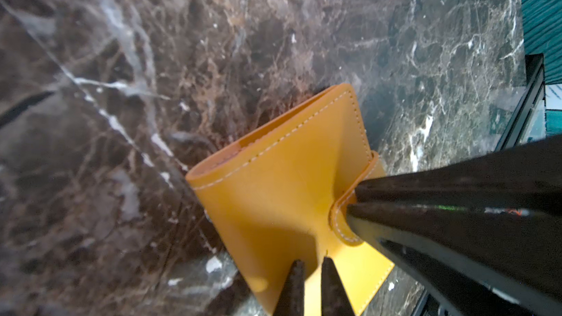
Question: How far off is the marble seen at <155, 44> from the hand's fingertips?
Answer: roughly 94 mm

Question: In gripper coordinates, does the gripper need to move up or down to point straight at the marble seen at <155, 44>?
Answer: up

